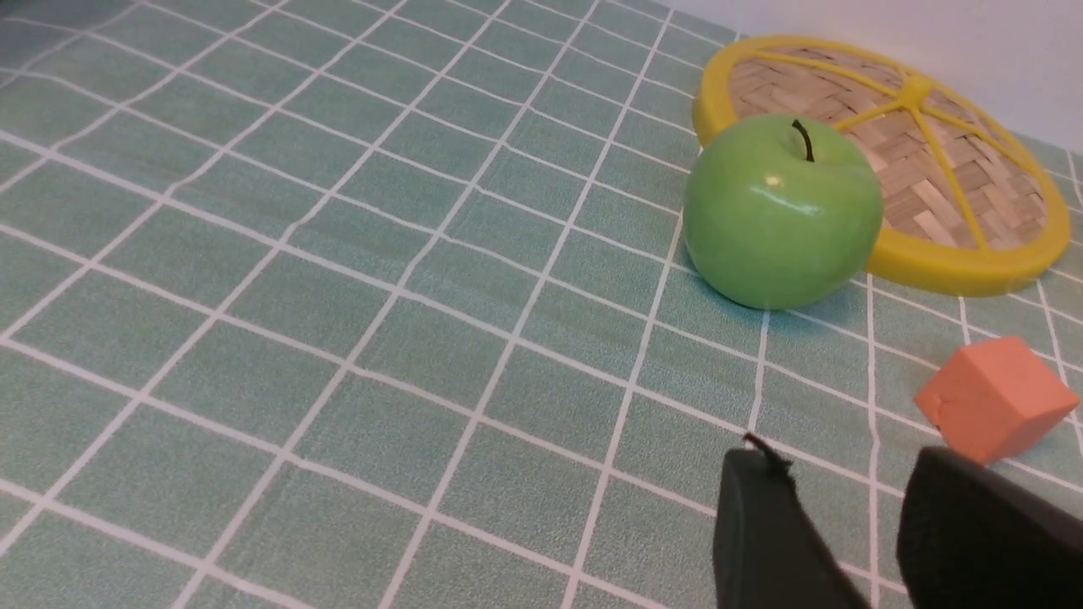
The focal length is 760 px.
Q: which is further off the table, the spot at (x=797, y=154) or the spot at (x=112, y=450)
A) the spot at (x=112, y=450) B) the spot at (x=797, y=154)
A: B)
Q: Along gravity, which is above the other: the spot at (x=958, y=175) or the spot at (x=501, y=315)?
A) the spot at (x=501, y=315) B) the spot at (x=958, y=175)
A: B)
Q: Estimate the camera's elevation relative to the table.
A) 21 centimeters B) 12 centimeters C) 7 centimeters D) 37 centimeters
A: A)
